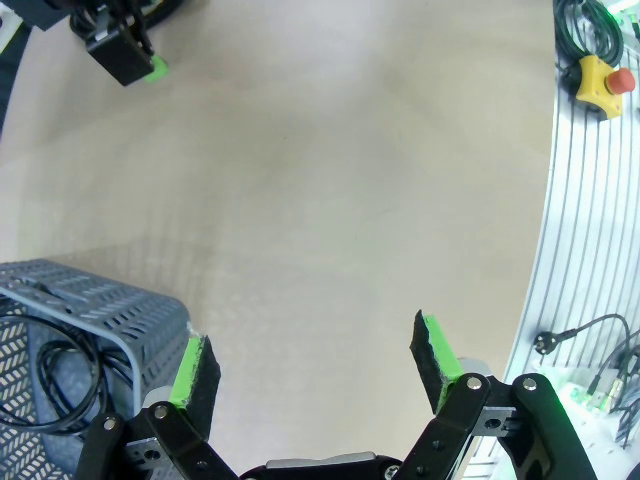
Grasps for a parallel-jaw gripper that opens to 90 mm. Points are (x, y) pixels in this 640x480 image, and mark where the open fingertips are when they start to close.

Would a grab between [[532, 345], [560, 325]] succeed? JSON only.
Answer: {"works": false, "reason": "too_narrow"}

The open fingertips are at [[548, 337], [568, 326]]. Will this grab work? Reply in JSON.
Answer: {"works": false, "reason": "too_narrow"}

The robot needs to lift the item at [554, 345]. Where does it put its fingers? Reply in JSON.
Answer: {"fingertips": [[536, 357], [559, 320]]}

